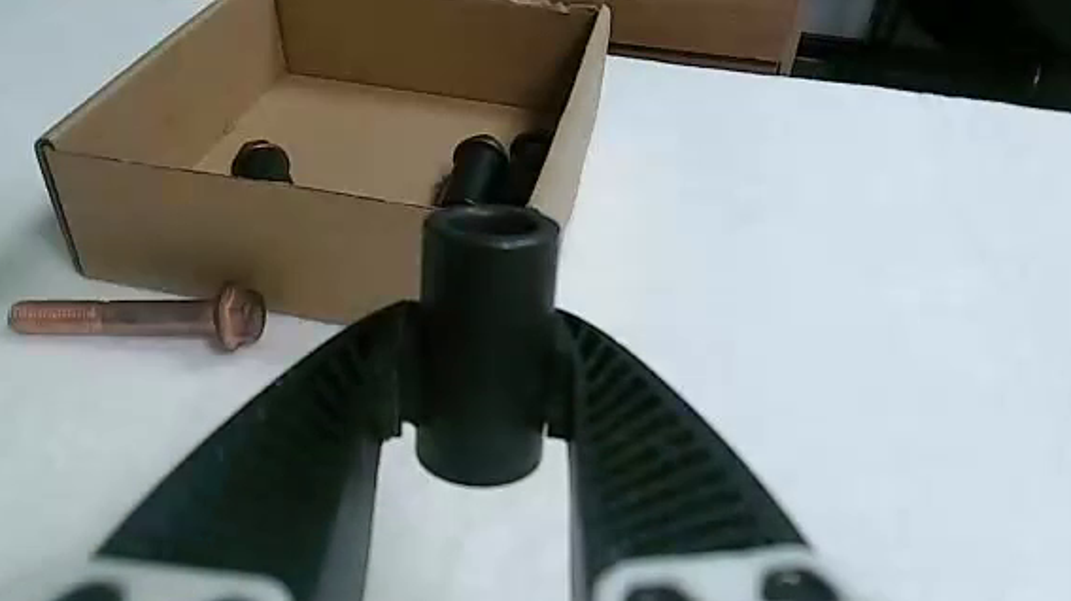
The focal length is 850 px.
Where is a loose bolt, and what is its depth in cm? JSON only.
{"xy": [136, 314], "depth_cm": 25.0}
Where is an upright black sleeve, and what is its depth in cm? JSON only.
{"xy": [486, 318], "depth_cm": 11.6}
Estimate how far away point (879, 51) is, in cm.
205.0
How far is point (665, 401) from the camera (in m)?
0.11
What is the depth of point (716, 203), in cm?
33.3
